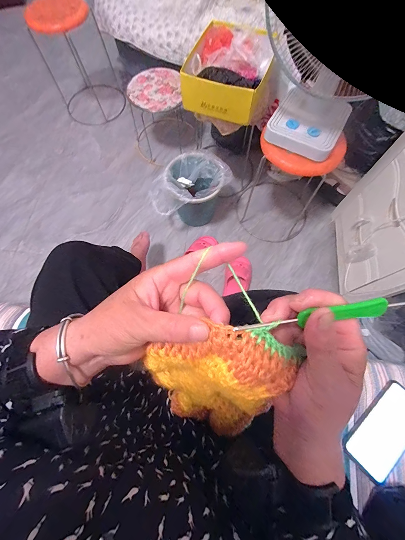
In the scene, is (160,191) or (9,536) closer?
(9,536)

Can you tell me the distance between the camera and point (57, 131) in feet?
4.861

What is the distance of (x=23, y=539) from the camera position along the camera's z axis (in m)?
0.134

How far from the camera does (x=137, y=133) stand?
55.31 inches

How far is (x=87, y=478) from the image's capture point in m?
0.173

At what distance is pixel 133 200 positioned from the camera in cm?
125.2

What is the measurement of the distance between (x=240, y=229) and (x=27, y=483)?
3.668 feet

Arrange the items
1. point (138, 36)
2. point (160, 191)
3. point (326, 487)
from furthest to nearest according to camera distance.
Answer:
point (138, 36), point (160, 191), point (326, 487)

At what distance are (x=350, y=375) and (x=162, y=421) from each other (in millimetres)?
262

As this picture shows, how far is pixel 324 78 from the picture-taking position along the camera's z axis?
0.788 meters

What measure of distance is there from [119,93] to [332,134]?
156.2 cm

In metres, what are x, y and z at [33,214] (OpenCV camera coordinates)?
(-0.877, -0.287, 1.227)

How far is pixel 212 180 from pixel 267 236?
0.386 metres

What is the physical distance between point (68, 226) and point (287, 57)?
1207mm

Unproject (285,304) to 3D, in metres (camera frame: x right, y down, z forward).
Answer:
(0.058, 0.024, 0.167)

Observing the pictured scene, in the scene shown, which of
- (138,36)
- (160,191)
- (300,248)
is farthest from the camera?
(138,36)

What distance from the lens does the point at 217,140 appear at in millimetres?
1387

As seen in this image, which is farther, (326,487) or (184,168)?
(184,168)

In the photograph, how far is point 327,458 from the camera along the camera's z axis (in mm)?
183

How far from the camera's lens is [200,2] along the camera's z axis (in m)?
1.271

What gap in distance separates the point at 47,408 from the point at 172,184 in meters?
0.878

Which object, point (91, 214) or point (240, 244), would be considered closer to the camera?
point (240, 244)

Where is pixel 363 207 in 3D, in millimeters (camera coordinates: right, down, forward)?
(644, -252, 945)
